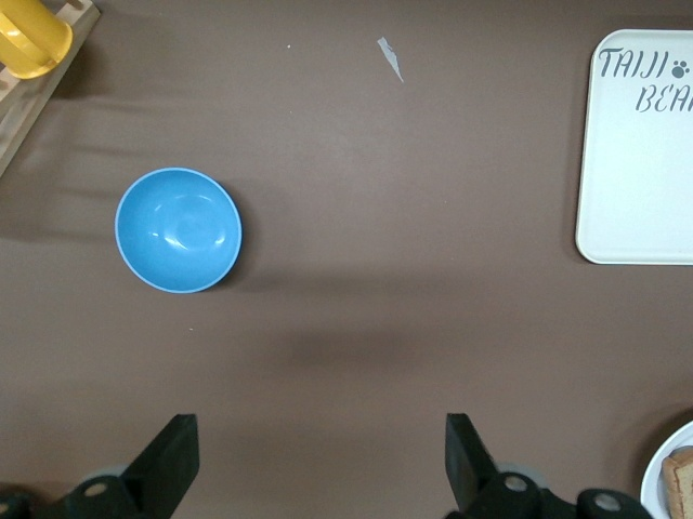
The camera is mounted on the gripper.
The width of the blue bowl is 5.2 in.
In this image, the depth of the blue bowl is roughly 19.1 in.
